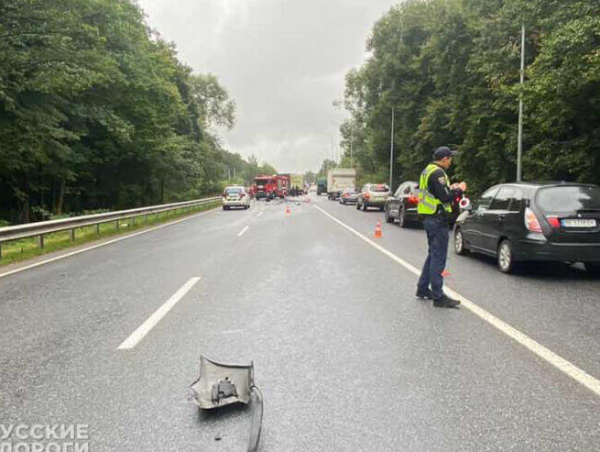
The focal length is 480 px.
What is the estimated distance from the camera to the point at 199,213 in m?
31.7

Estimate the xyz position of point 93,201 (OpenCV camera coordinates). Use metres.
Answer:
(-14.72, -1.85, 35.45)

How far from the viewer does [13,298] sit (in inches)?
275

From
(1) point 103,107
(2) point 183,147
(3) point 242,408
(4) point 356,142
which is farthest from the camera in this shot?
(4) point 356,142

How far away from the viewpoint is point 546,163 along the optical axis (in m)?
20.2

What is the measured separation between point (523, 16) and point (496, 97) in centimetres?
854

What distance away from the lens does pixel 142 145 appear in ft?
104

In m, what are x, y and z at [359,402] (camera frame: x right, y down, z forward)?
(0.42, 1.22, 3.41)

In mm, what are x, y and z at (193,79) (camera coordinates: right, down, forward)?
(-14322, -19994, 65458)

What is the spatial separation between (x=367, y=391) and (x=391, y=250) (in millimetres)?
8201

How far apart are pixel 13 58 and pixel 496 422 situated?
19827mm

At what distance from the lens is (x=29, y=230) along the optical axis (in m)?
12.1

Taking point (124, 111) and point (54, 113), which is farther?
point (124, 111)

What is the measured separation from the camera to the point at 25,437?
3.06m

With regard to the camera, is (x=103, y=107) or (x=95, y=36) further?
(x=103, y=107)

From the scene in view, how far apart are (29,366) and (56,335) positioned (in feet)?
3.06

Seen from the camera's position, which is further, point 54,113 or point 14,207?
point 14,207

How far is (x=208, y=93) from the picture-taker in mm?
68133

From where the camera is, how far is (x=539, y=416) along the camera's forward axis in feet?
10.3

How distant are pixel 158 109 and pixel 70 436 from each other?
103ft

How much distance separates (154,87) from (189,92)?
27.1 m

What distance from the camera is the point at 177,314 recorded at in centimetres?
584

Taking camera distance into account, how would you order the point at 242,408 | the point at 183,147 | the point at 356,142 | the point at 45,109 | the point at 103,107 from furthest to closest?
the point at 356,142 → the point at 183,147 → the point at 103,107 → the point at 45,109 → the point at 242,408
